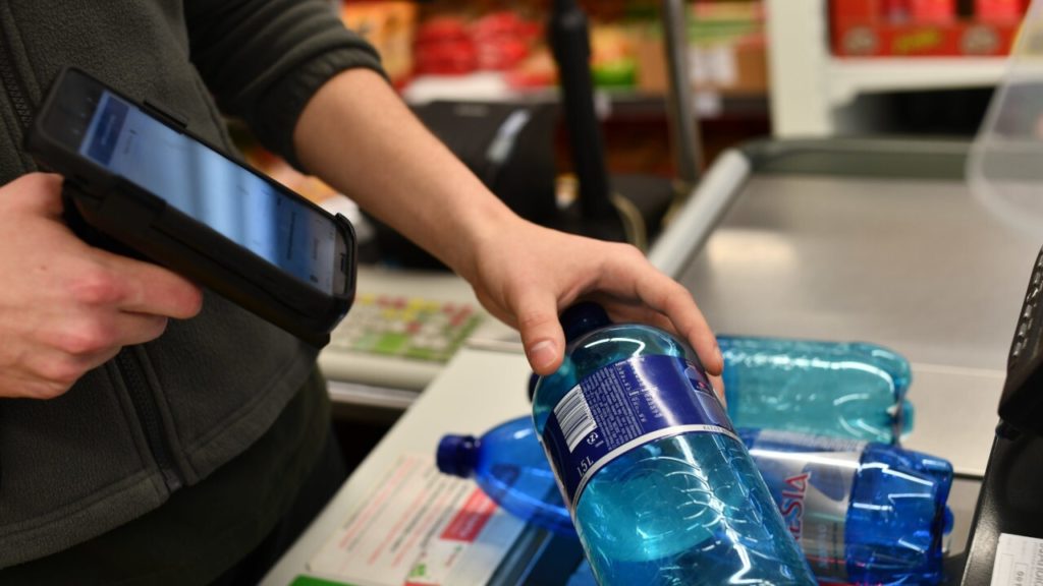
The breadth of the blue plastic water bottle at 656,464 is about 9 cm.
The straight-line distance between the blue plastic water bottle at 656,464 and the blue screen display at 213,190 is 25 cm.
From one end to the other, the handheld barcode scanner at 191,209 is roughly 17 cm.
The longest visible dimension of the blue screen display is 13 cm.
